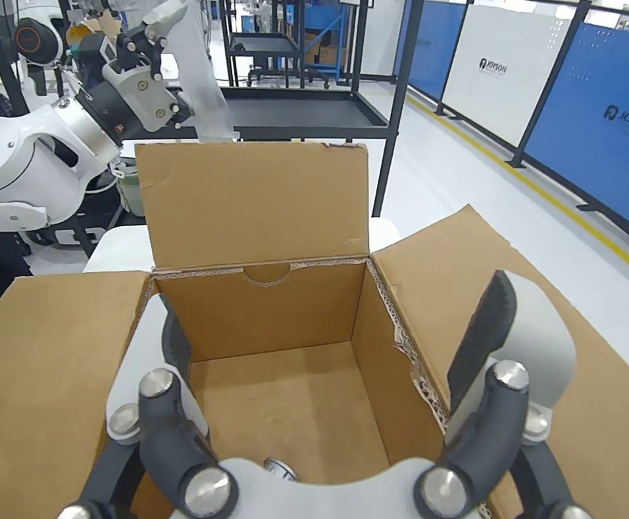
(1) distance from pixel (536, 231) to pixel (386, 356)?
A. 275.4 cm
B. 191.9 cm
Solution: B
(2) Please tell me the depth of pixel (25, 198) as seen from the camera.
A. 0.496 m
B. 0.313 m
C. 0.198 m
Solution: B
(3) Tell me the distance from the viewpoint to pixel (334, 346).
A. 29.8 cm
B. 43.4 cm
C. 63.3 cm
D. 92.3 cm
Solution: B
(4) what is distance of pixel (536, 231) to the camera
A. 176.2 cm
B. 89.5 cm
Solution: A
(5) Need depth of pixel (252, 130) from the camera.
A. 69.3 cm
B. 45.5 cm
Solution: A
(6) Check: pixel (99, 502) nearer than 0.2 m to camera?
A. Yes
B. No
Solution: A
